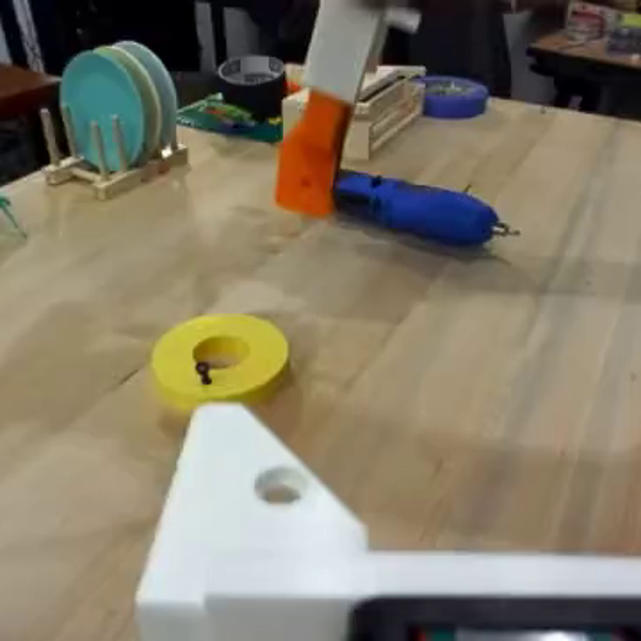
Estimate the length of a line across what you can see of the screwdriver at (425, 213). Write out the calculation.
True size ≈ 4.4 cm
Edge pixels: (420, 237), (431, 188)
Apparent size = √((431 − 420)² + (237 − 188)²) = 50 px
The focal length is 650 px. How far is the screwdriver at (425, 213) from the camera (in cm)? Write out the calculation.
Depth = focal length × true size / apparent size = 650 × 4.4 / 50 = 57.2 cm
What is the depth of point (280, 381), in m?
0.426
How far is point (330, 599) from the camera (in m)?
0.096
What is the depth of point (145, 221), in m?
0.608
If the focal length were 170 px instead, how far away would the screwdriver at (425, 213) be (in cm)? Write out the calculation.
Depth = focal length × true size / apparent size = 170 × 4.4 / 50 = 15.0 cm
